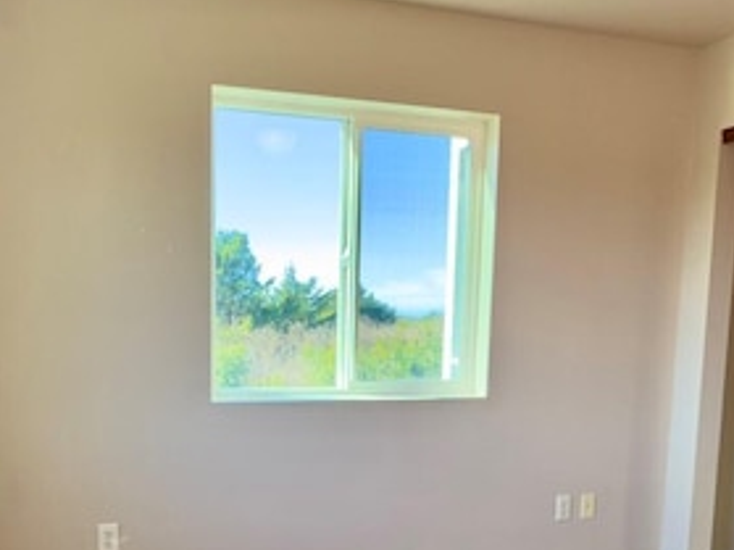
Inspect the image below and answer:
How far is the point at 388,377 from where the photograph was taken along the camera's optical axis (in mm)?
3050

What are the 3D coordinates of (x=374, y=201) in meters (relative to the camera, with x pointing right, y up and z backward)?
(0.02, 0.28, -3.06)

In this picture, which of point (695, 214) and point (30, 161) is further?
point (695, 214)

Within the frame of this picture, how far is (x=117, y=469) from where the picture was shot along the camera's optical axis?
2551 millimetres

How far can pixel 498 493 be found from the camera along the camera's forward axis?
3.12 meters

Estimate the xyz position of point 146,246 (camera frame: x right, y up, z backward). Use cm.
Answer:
(-84, 9, -264)

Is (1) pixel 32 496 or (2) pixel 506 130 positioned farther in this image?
(2) pixel 506 130

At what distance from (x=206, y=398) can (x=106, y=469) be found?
467 millimetres

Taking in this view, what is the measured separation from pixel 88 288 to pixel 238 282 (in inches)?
22.5

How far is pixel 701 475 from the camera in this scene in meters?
3.22

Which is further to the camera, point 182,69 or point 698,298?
point 698,298

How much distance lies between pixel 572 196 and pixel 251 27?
1547mm

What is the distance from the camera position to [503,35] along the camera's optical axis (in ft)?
10.5

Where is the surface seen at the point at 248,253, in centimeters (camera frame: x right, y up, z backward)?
(-49, 6, -284)

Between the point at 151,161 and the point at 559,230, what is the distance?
1.78m

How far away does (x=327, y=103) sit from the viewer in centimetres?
298

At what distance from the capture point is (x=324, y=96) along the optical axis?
2.92 meters

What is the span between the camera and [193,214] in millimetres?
2699

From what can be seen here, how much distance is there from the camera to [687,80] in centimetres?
350

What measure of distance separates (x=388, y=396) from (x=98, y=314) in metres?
1.24

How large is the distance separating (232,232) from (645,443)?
2201 millimetres
